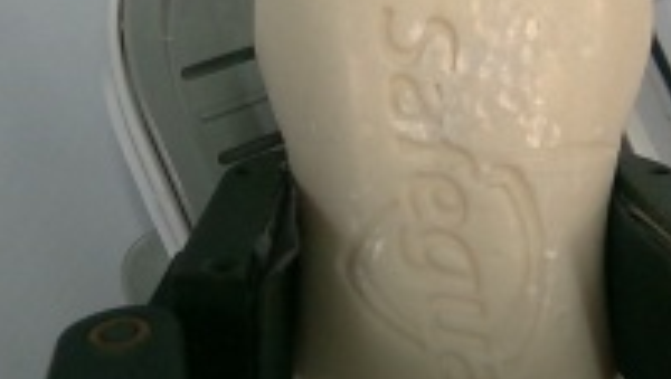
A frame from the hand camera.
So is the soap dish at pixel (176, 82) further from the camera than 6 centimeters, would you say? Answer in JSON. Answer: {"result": true}
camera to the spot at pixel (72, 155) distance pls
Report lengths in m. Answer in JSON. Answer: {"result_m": 0.169}
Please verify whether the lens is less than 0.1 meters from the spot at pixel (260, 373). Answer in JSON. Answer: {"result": true}
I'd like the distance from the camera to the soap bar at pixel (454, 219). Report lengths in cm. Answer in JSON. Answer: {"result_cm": 7.8}
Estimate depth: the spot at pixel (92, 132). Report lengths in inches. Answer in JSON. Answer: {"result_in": 6.7}
